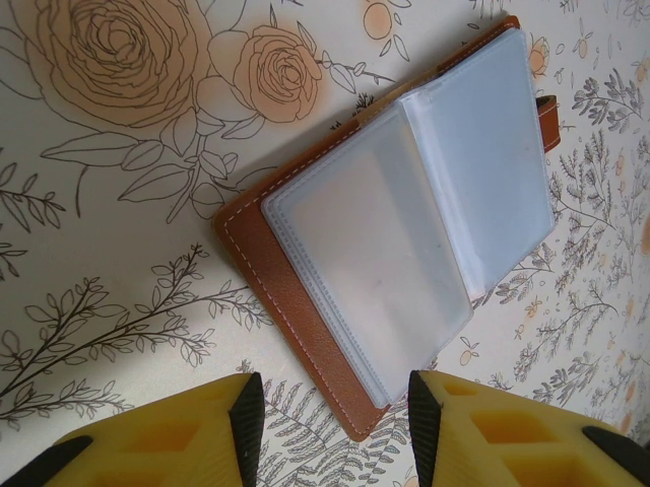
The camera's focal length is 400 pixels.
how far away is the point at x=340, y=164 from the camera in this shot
It's about 4.7 inches away.
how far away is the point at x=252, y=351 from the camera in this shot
It's about 4.9 inches away.
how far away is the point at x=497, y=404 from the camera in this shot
It's about 2.8 inches away.
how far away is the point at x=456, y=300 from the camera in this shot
It's about 6.3 inches away.
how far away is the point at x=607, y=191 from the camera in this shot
It's about 10.6 inches away.
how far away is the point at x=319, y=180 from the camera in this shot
It's about 4.5 inches away.
